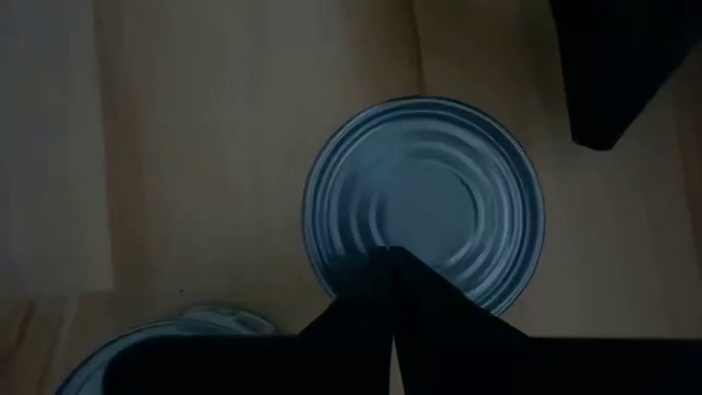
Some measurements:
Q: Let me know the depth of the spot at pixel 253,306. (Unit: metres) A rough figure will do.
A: 0.15 m
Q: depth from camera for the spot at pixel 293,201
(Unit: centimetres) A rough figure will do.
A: 15 cm
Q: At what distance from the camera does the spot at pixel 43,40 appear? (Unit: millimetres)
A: 149 mm
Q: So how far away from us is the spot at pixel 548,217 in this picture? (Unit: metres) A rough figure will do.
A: 0.15 m
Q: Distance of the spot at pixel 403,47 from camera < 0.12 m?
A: no
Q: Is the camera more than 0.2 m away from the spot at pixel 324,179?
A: no
